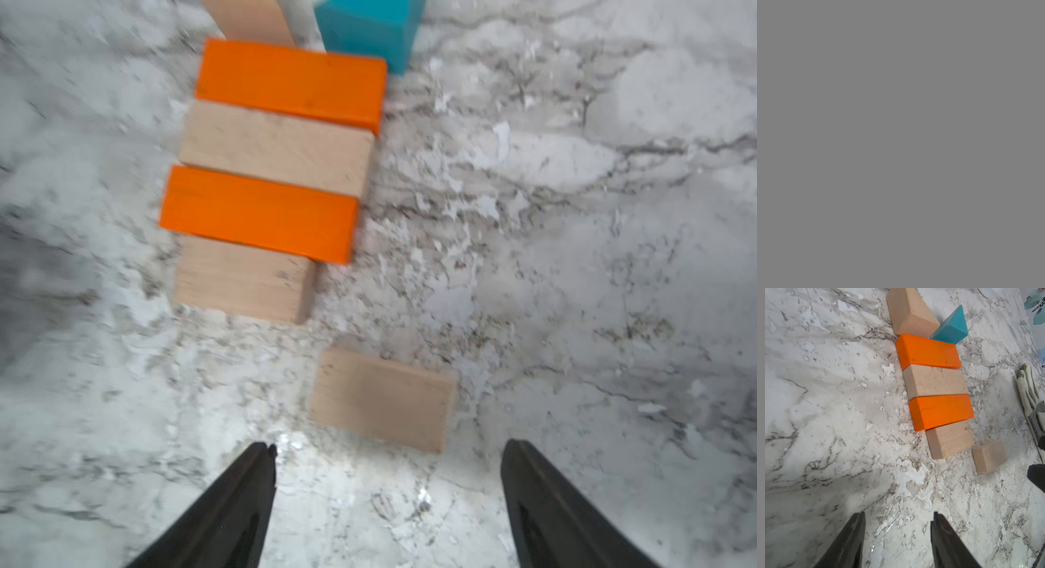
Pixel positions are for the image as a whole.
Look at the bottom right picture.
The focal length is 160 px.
Prompt: What move in the gripper's own frame would carry the fingertips to the tan wooden triangle at x=910, y=312 (cm)? Round it. Just the number. Use signs: + is left and up and forward.
Response: (-1, +11, +11)

Prompt: Work out where to send the fingers, relative to themselves, to reach the teal wooden triangle at x=951, y=327. Report lengths in cm. Round it. Just the number. Count left and up and forward as positive.
Response: (-6, +10, +14)

